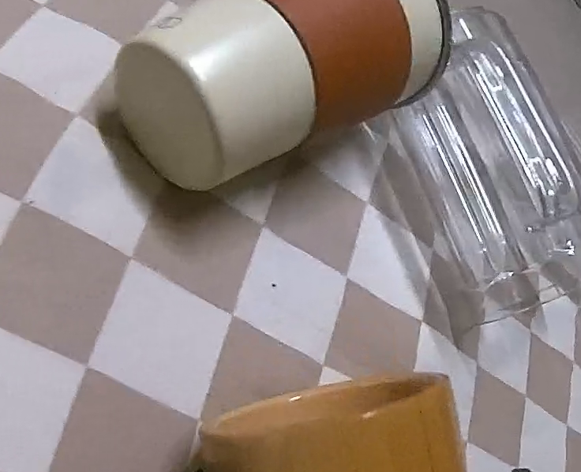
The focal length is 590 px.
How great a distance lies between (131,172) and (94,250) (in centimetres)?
3.2

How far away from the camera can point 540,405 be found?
10.89 inches

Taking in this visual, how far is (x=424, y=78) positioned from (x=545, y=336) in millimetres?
165

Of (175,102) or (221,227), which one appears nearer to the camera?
(175,102)

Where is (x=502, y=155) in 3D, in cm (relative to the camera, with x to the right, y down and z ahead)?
(8.4, -3.5, 22.7)

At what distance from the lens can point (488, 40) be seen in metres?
0.238

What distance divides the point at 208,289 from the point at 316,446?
0.095m

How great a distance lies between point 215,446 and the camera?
0.424 ft

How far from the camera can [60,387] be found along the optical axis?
0.159m

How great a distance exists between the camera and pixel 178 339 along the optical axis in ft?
0.611

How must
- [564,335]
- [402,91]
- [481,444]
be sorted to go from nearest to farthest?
[402,91], [481,444], [564,335]

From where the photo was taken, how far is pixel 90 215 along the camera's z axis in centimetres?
18.5

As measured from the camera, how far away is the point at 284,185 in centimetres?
23.5

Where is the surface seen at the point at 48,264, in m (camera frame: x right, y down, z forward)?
(-0.075, 0.006, 0.172)

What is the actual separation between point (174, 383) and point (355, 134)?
144mm

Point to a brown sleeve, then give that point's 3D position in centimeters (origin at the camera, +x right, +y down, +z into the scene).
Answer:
[350,39], at (1.8, -6.5, 18.8)

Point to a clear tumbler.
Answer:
[486,185]

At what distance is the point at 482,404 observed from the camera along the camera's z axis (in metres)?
0.252

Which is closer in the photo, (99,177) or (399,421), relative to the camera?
(399,421)
